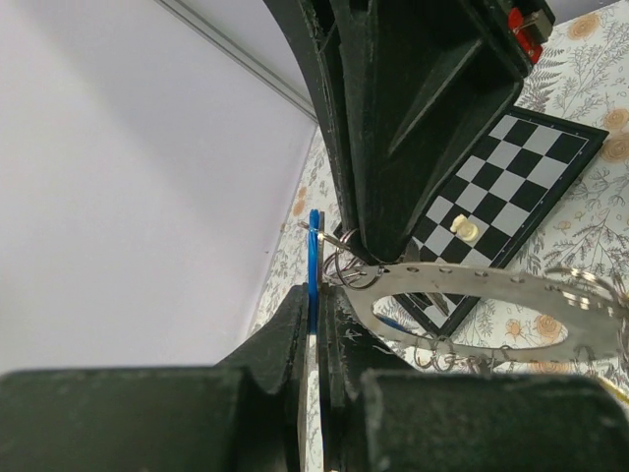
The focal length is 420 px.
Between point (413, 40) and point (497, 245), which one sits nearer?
point (413, 40)

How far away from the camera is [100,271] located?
0.751m

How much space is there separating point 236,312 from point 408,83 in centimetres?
82.9

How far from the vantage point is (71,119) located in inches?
28.66

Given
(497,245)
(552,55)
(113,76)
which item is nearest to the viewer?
(497,245)

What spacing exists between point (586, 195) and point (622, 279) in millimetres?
112

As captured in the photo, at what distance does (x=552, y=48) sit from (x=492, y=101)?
0.580 meters

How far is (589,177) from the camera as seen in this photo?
0.486 meters

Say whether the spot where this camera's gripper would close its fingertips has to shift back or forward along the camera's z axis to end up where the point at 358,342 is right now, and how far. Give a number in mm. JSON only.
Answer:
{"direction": "back", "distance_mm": 59}

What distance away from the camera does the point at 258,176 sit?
3.139ft

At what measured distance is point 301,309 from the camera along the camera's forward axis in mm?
113

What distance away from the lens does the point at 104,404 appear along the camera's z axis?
1.25 inches

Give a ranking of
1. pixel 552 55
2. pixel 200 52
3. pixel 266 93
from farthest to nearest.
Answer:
pixel 266 93
pixel 200 52
pixel 552 55

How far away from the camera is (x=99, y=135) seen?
29.77 inches

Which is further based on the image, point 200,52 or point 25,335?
point 200,52

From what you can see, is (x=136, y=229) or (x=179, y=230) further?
(x=179, y=230)

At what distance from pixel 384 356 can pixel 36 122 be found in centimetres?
79.9

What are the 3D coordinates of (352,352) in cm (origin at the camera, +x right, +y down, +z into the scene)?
(0.8, 2.3, 8.3)

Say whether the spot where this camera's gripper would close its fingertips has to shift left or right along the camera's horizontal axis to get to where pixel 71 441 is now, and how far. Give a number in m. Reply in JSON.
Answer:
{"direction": "left", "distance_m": 0.020}

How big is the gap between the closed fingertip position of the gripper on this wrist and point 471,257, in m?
0.439

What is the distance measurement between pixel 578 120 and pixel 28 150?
2.670 feet

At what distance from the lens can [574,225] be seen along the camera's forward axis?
0.478 metres

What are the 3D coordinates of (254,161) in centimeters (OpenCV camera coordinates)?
(-13.4, -16.5, 95.0)

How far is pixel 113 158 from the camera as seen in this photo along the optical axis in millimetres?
769

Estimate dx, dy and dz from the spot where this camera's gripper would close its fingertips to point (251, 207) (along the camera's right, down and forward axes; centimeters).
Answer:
(-14.2, -8.2, 79.4)

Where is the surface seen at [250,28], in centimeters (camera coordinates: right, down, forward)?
(-12.9, -41.8, 85.5)

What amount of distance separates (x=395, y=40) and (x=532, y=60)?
4.9 centimetres
